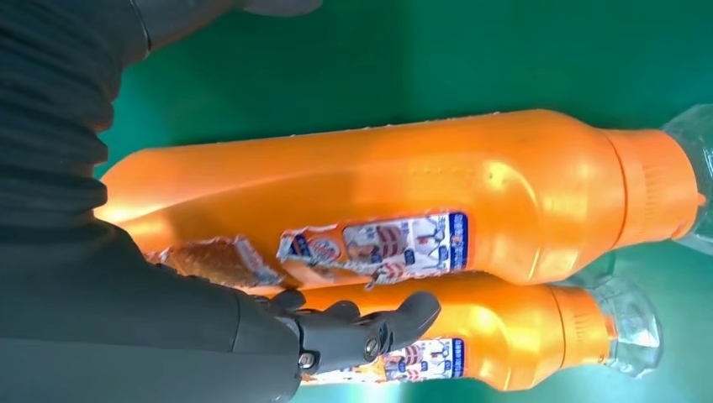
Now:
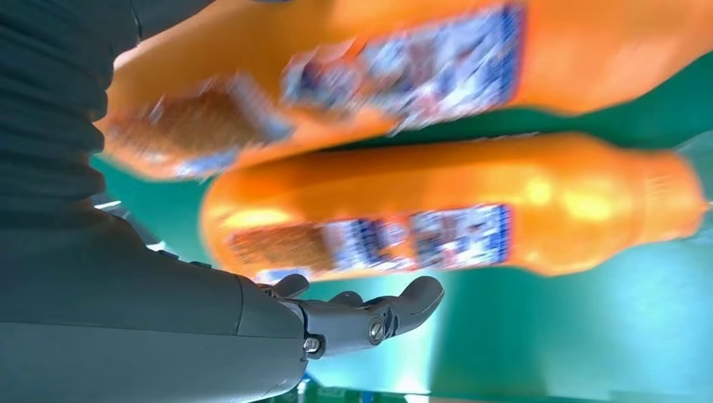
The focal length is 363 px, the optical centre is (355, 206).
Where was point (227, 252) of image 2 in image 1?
hidden
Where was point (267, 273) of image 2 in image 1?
hidden
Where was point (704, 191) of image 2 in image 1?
[615, 324]
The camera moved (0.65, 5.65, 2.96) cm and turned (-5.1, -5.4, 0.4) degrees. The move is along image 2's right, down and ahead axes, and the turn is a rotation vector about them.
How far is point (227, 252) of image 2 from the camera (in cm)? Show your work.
In image 1: hidden, so can't triangulate
Depth by eye ~ 22.1 cm
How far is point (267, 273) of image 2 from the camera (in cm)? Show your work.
In image 1: hidden, so can't triangulate
Depth by eye ~ 23.0 cm
